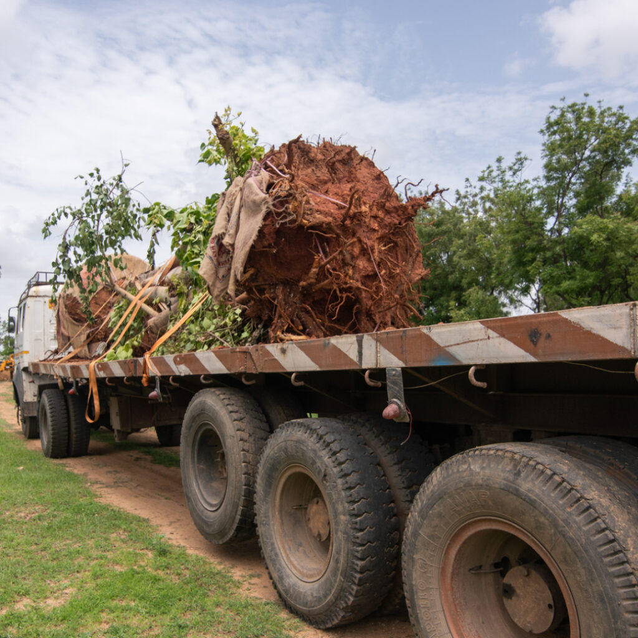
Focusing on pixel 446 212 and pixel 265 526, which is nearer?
pixel 265 526

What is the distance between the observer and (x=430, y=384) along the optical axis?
2773 mm

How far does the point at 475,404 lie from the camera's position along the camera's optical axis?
9.32ft

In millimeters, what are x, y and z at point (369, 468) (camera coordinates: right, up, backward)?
(262, -772, -3162)

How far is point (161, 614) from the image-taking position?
347 centimetres

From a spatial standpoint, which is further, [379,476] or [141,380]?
[141,380]

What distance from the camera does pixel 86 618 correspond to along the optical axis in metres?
3.41

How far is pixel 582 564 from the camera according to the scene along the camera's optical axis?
199 cm

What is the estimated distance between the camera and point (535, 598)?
2350 mm

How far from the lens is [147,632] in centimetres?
328

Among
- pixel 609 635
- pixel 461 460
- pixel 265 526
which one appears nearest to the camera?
pixel 609 635

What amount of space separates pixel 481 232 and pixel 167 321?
20806 mm

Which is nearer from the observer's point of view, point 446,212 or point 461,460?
point 461,460

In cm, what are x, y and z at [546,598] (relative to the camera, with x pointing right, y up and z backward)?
(86, -105, -231)

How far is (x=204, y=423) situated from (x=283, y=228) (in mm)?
1668

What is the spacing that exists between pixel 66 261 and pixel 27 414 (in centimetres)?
443

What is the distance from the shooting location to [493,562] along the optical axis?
2537mm

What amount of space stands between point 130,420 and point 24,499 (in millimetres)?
1591

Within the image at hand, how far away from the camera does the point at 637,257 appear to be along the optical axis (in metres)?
17.1

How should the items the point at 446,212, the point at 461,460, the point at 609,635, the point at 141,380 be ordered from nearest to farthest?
the point at 609,635
the point at 461,460
the point at 141,380
the point at 446,212

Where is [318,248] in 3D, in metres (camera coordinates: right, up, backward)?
(0.00, 0.46, -3.99)

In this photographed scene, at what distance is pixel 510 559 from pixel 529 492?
0.56 m

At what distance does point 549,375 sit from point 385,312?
1.73 m
